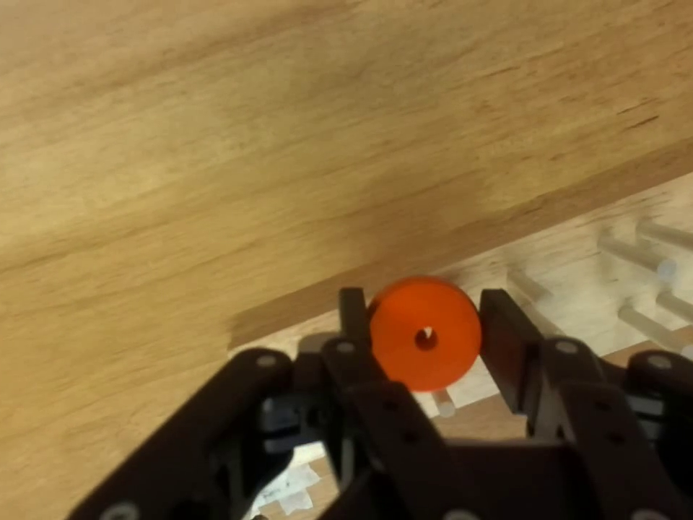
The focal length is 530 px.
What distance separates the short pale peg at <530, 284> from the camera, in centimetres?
18.1 centimetres
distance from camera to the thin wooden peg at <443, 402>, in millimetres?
182 millimetres
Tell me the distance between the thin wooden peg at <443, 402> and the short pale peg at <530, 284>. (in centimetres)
4.9 centimetres
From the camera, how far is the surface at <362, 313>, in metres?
0.147 metres
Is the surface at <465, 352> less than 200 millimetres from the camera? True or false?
True
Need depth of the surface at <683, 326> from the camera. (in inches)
7.8 inches
